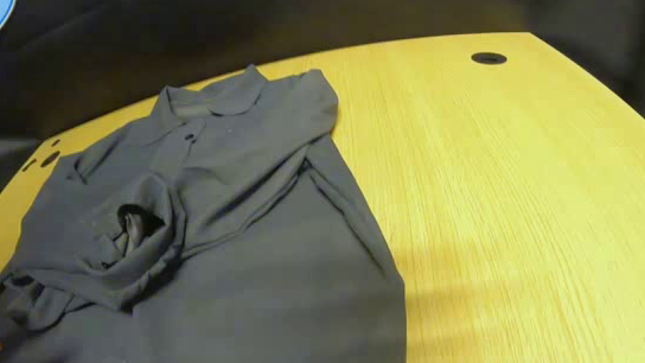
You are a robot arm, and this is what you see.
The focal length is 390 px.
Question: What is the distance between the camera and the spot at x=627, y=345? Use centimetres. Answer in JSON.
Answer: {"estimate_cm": 15.5}

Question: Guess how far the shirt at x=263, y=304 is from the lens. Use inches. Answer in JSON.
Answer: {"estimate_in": 10.2}

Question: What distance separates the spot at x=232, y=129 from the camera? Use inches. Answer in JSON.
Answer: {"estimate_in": 19.7}

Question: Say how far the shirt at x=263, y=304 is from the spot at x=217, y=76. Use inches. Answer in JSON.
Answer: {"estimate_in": 21.8}

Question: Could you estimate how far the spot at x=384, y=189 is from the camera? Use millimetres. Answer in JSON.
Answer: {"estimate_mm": 326}

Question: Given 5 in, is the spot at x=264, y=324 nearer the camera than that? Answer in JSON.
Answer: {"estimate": false}

